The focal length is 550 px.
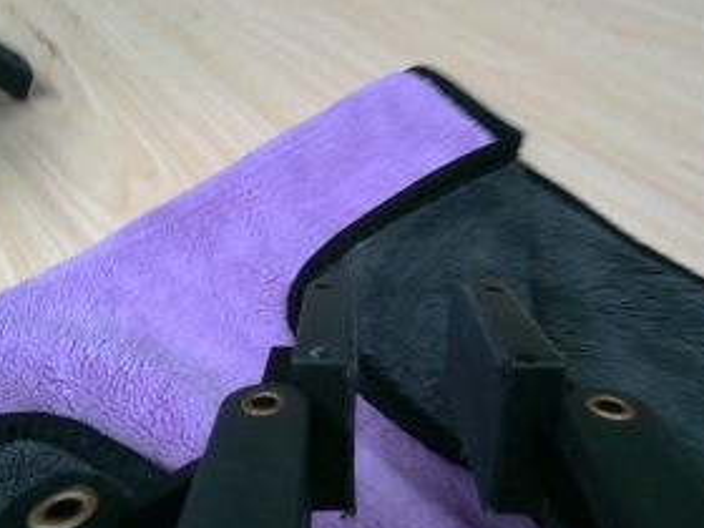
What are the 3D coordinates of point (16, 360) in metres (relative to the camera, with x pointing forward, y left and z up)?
(0.174, 0.108, -0.031)

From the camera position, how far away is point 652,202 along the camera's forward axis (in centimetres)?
21.2

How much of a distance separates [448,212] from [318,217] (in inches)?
1.95

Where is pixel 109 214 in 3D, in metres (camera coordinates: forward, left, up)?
(0.234, 0.104, 0.021)

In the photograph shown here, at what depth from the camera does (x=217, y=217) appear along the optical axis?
0.21 m

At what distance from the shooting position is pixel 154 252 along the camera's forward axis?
200 millimetres

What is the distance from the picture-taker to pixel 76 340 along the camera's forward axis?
17.9cm

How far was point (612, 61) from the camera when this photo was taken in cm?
26.9

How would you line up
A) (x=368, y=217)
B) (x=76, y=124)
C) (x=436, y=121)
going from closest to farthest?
1. (x=368, y=217)
2. (x=436, y=121)
3. (x=76, y=124)

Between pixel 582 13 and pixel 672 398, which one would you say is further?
pixel 582 13

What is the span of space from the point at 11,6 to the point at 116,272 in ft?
0.92

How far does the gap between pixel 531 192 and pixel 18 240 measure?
0.21 m

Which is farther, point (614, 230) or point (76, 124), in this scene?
point (76, 124)

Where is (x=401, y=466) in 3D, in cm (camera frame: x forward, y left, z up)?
(14.9, -1.3, -5.6)

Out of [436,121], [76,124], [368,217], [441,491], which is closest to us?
[441,491]

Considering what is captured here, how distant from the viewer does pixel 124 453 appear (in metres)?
0.15

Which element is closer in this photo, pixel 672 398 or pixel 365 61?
pixel 672 398

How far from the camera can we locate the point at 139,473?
13.8 centimetres

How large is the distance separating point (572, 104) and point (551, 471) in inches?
8.69

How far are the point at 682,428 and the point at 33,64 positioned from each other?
0.36m

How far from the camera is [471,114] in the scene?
0.22 m

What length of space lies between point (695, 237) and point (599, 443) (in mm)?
173

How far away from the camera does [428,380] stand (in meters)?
0.16
